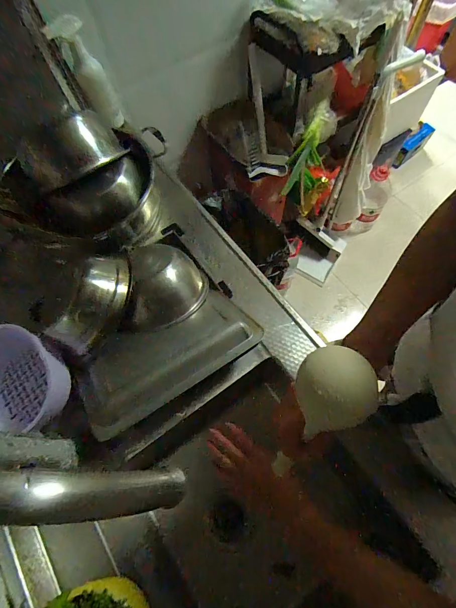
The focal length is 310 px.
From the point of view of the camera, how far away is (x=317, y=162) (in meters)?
1.32

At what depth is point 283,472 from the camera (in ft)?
1.73

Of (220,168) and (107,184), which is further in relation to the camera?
(220,168)

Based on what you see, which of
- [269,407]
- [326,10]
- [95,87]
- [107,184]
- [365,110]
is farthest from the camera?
[365,110]

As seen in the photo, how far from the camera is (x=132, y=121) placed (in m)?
1.21

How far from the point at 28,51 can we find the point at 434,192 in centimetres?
192.7

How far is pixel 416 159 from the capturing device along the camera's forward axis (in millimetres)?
1829

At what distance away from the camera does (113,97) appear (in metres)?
0.80

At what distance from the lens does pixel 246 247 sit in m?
1.10

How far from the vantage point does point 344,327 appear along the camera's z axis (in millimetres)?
1452

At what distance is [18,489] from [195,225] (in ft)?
2.03

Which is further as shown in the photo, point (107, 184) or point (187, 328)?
point (107, 184)

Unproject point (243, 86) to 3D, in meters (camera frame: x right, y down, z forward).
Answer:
(0.055, -0.751, 1.061)

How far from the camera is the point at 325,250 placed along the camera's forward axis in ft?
5.04

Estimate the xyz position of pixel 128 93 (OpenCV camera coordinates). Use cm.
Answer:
(-35.1, -74.5, 108.8)

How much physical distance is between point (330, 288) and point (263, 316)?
1020 mm

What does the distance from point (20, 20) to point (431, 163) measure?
2.06 metres

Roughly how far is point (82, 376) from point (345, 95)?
1.30 m

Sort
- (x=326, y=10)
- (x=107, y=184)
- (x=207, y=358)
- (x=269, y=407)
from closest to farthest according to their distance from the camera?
(x=207, y=358) → (x=269, y=407) → (x=107, y=184) → (x=326, y=10)

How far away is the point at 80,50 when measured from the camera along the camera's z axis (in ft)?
2.28

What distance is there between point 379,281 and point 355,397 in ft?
4.62

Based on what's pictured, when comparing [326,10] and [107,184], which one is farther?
[326,10]

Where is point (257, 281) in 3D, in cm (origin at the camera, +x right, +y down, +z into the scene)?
(6.2, -4.6, 63.4)
